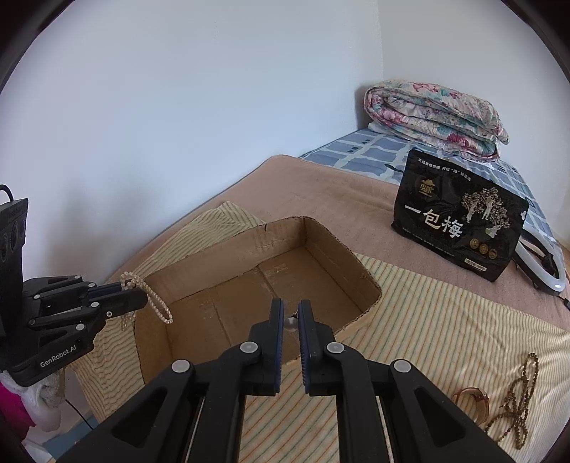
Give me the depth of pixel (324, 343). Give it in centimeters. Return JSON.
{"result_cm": 7.9}
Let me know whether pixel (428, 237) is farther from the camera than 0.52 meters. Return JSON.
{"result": false}
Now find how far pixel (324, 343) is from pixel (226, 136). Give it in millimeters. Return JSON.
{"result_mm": 525}
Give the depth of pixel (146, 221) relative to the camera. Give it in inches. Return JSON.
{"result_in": 15.7}
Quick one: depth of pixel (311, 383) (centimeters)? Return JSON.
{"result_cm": 6.1}
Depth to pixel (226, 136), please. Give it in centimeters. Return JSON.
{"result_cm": 47.2}
